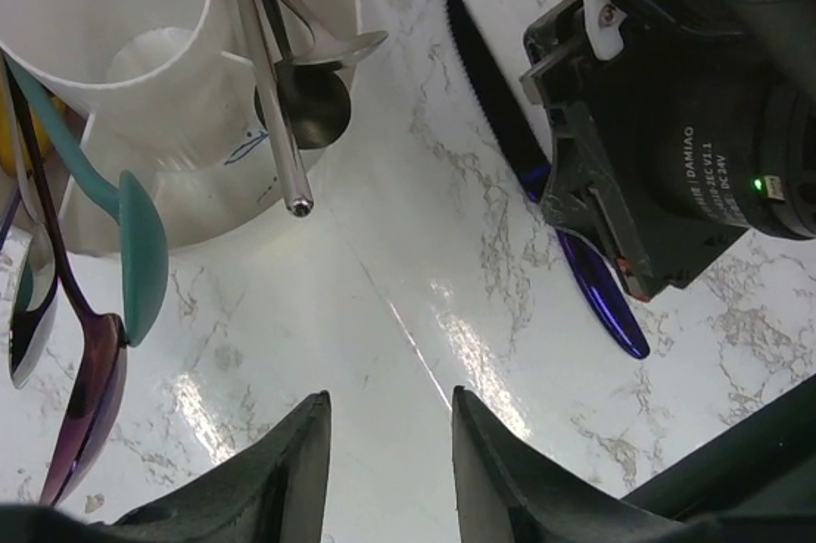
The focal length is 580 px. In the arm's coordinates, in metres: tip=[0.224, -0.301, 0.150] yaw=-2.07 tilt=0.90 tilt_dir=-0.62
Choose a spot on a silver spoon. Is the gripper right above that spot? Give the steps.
Silver spoon: pixel (330, 52)
Spot straight below the gripper: (353, 376)
Gap right in the picture ≈ -0.014 m
Gap up in the picture ≈ 0.106 m
Picture right, in the arm's axes = (cos(yaw), sin(yaw)) = (cos(-2.07), sin(-2.07)) = (-0.479, -0.878)
Picture up, in the arm's axes = (-sin(yaw), cos(yaw)) = (0.878, -0.479)
Move = gap right * picture right + gap up * picture up = -0.014 * (-0.479, -0.878) + 0.106 * (0.878, -0.479) = (0.100, -0.038) m
Goal = tip + move = (0.224, -0.301) + (0.100, -0.038) = (0.324, -0.339) m
Distance to move = sqrt(0.100^2 + (-0.038)^2) = 0.107 m
Lined up (within 0.02 m)? 0.107 >= 0.02, so no
